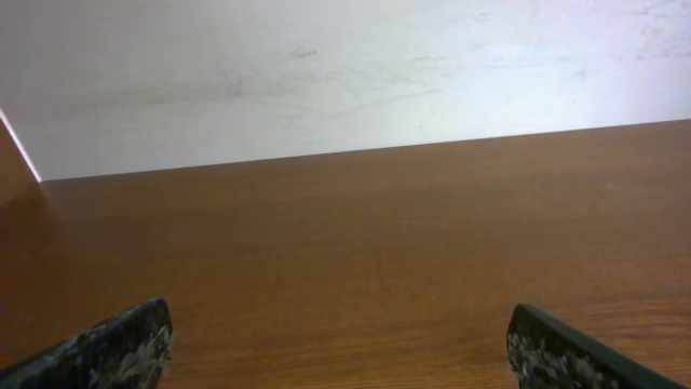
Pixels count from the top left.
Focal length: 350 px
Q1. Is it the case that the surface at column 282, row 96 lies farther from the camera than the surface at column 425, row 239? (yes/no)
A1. Yes.

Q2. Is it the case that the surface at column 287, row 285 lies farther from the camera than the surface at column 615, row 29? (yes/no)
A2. No.

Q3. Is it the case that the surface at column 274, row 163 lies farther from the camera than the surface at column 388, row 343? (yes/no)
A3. Yes.

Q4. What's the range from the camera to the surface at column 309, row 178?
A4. 55.2 centimeters.

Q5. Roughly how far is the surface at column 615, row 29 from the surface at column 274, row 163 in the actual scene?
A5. 59.0 centimeters.

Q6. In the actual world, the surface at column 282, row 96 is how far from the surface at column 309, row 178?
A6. 15.0 centimeters.

